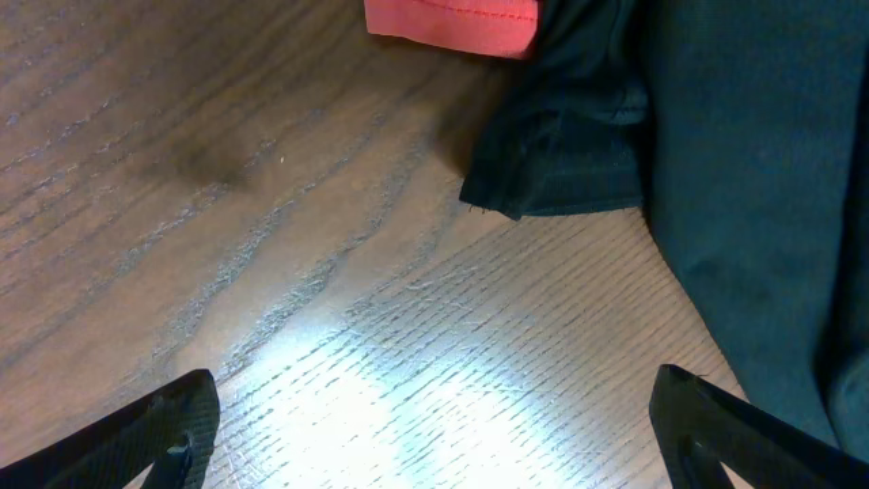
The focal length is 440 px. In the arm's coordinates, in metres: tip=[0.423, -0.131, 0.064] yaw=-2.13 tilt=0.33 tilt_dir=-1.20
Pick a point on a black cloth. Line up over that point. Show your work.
Black cloth: at (752, 69)
Where the gripper would land: (391, 301)
Error right in the image ≈ 0.116 m
Error up in the image ≈ 0.083 m
Image right, in the arm's axes = (cos(yaw), sin(yaw)) = (cos(-2.13), sin(-2.13)) = (-0.531, -0.848)
Image up, in the arm's axes = (-sin(yaw), cos(yaw)) = (0.848, -0.531)
Move = error right · image right + error up · image up = 0.116 · (-0.531, -0.848) + 0.083 · (0.848, -0.531) = (0.009, -0.142) m
Target = tip + move = (0.423, -0.131) + (0.009, -0.142) = (0.432, -0.273) m
Length of the move = √(0.009² + (-0.142)²) = 0.142 m
Lined up before the move (within 0.02 m)? 0.142 ≥ 0.02, so no
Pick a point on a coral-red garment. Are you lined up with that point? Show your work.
Coral-red garment: at (475, 26)
Where the gripper would land: (391, 301)
Error right in the image ≈ 0.025 m
Error up in the image ≈ 0.095 m
Image right, in the arm's axes = (cos(yaw), sin(yaw)) = (cos(-2.13), sin(-2.13)) = (-0.531, -0.848)
Image up, in the arm's axes = (-sin(yaw), cos(yaw)) = (0.848, -0.531)
Move = error right · image right + error up · image up = 0.025 · (-0.531, -0.848) + 0.095 · (0.848, -0.531) = (0.067, -0.072) m
Target = tip + move = (0.423, -0.131) + (0.067, -0.072) = (0.490, -0.203) m
Length of the move = √(0.067² + (-0.072)²) = 0.098 m
Lined up (within 0.02 m)? 0.098 ≥ 0.02, so no
